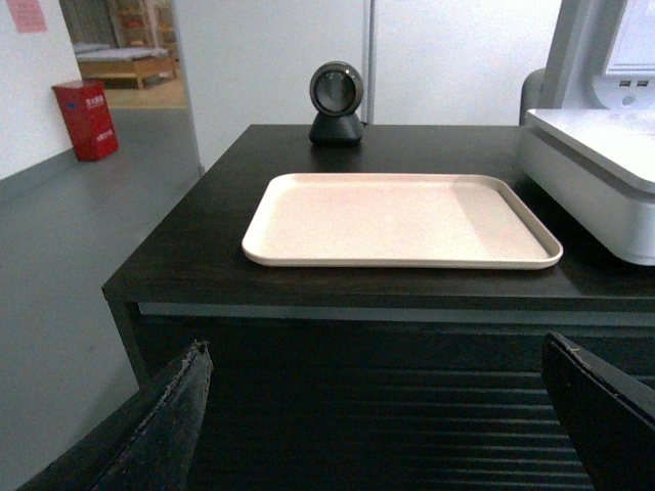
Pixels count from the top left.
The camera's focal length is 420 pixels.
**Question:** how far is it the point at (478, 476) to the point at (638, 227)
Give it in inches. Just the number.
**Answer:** 12.3

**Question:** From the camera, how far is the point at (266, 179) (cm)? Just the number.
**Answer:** 59.3

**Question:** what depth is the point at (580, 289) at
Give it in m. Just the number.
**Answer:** 0.349

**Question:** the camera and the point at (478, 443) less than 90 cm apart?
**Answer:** Yes

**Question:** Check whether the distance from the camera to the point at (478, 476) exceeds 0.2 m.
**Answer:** Yes

